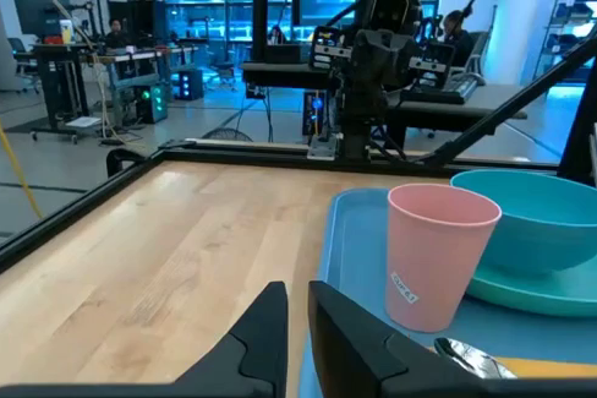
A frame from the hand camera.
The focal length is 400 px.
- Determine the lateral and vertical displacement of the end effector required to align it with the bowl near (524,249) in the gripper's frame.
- right by 23.1 centimetres, down by 8.6 centimetres
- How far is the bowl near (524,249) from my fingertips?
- ~33.7 centimetres
